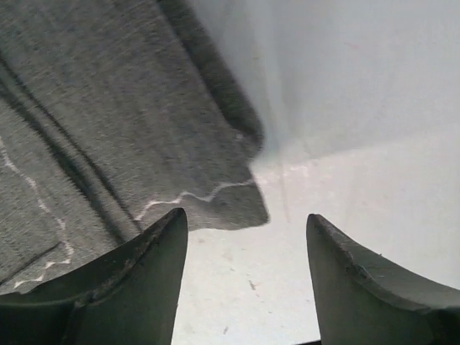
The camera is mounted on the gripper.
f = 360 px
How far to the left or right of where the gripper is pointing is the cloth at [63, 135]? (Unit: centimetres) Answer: Left: 8.3 cm
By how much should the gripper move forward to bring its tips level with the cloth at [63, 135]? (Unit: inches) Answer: 1.6 in
